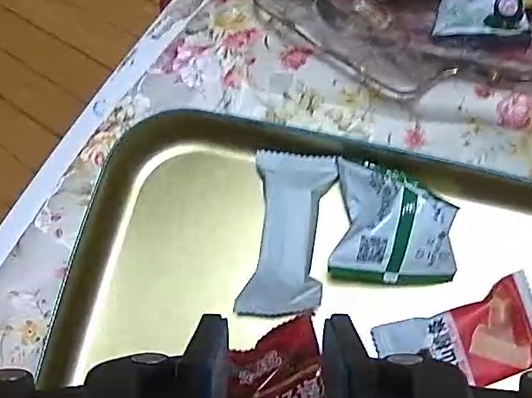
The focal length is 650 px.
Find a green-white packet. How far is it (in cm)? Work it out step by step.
Pixel: (397, 221)
Edge pixels: (390, 283), (401, 173)
Size in pixels = √((401 - 390)² + (283 - 173)²) = 111 px
Real size ≈ 4.9 cm
Distance from the camera = focal length × real size / size in pixels = 650 × 4.9 / 111 = 28.7 cm
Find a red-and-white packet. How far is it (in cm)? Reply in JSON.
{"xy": [493, 339], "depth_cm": 27.2}
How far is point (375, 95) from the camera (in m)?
0.313
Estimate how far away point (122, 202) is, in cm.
31.8
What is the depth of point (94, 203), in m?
0.299
